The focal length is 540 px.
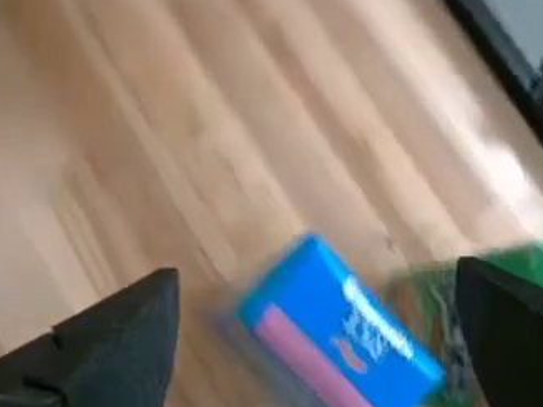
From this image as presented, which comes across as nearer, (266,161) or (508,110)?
(266,161)

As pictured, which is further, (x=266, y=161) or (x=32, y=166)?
(x=266, y=161)

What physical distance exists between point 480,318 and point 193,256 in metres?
0.223

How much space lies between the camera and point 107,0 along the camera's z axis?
0.322 metres

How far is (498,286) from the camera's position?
8.8cm

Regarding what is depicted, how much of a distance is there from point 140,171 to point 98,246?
1.87 inches

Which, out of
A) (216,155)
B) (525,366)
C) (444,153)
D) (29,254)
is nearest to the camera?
(525,366)

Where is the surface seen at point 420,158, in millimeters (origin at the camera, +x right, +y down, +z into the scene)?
(98, -30, 352)

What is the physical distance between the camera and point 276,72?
1.114 feet

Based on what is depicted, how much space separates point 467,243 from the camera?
0.347 metres

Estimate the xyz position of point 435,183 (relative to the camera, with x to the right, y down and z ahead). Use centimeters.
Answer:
(10.8, -1.3, 35.1)

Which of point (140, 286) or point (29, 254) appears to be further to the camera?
point (29, 254)

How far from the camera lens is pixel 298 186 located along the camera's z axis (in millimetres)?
326

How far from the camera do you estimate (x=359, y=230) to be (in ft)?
1.084

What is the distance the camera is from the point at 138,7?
0.327 meters

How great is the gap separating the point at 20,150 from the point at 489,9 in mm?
327

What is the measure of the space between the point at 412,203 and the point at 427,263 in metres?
0.039

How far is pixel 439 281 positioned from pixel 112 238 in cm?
19.3

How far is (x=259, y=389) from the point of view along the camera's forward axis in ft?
0.968

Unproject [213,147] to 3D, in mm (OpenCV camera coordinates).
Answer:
(-34, -34, 318)

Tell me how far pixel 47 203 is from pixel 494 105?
0.984 feet

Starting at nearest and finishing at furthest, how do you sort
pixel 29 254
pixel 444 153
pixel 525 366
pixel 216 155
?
pixel 525 366
pixel 29 254
pixel 216 155
pixel 444 153

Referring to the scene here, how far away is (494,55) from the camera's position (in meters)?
0.379
